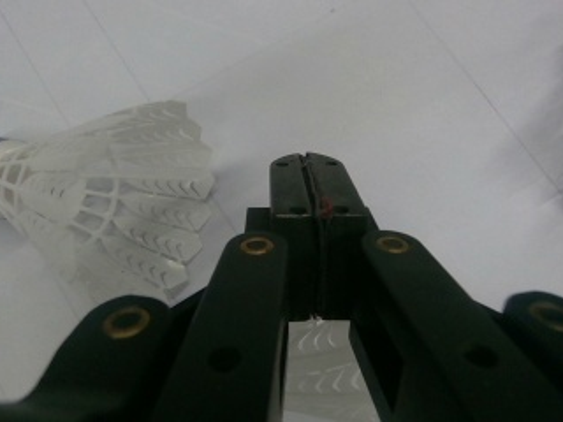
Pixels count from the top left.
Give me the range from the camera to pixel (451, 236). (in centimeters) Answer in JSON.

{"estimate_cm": 14.9}

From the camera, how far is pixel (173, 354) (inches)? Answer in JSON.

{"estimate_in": 2.4}

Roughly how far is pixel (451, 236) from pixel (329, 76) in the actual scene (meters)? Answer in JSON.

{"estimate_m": 0.081}

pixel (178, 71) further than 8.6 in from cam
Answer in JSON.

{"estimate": false}

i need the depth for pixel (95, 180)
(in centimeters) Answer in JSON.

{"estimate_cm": 13.8}

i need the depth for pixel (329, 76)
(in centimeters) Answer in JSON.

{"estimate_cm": 15.9}

